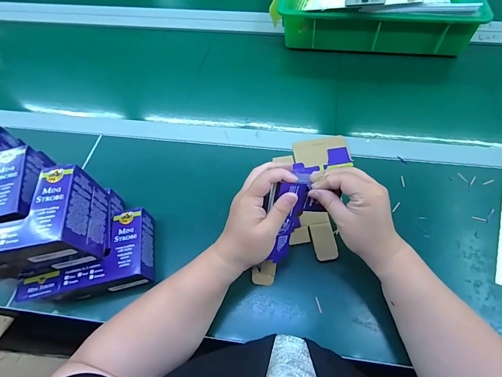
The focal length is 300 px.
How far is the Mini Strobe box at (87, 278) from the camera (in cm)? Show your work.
Edge pixels: (18, 284), (154, 249)
True span ≈ 19.5 cm
Span in pixels = √((154 - 18)² + (284 - 249)²) = 140 px
Depth = focal length × true span / span in pixels = 300 × 19.5 / 140 = 41.8 cm
